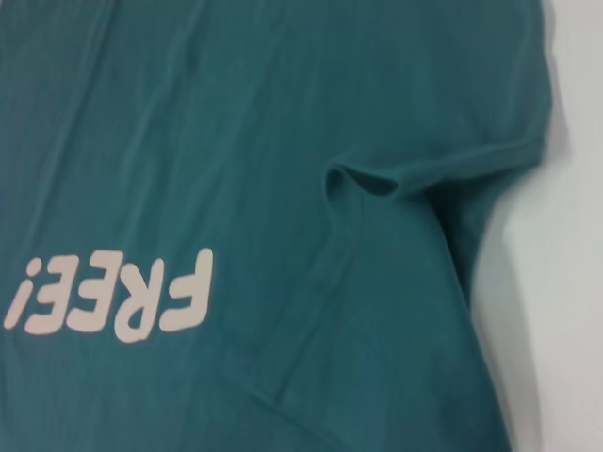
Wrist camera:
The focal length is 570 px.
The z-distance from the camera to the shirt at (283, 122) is 35.0cm.
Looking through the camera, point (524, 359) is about 23.8cm away.
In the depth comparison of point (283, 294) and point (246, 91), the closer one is point (283, 294).
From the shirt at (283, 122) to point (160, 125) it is 10.6cm.
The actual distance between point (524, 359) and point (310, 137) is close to 16.9cm.
